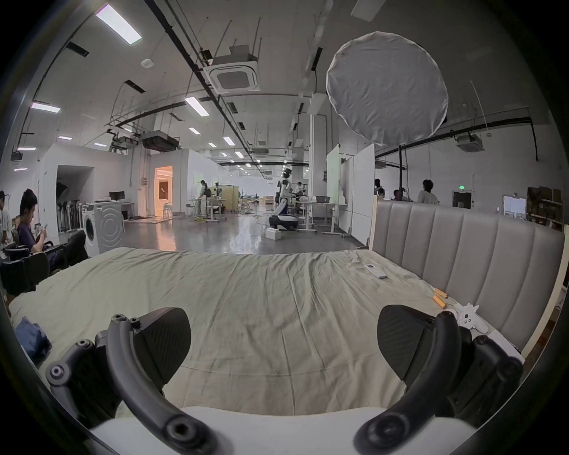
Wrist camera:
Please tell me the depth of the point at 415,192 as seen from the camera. Roughly 643.9 cm from the viewpoint.
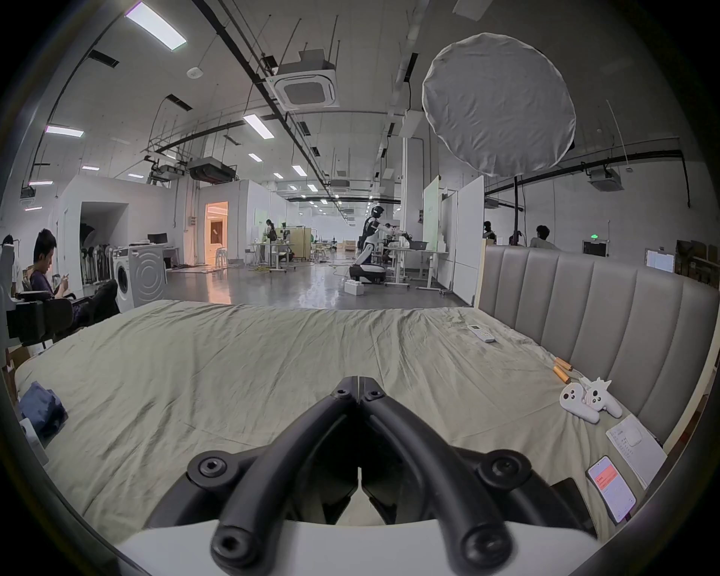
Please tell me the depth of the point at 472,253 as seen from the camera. Roughly 260.3 cm from the viewpoint.
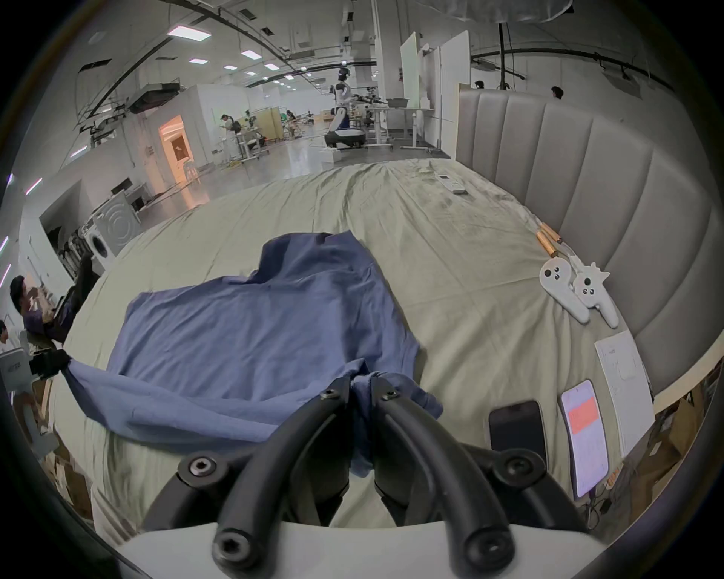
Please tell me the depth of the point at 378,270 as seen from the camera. Roughly 35.1 cm from the viewpoint.
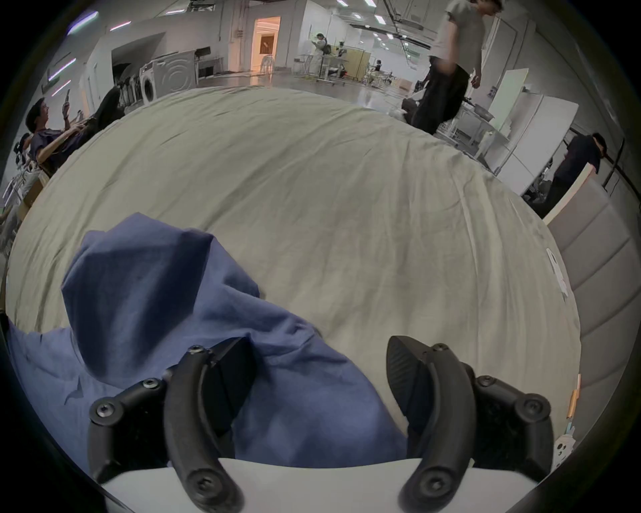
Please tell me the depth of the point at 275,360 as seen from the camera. Roughly 10.2 cm from the viewpoint.
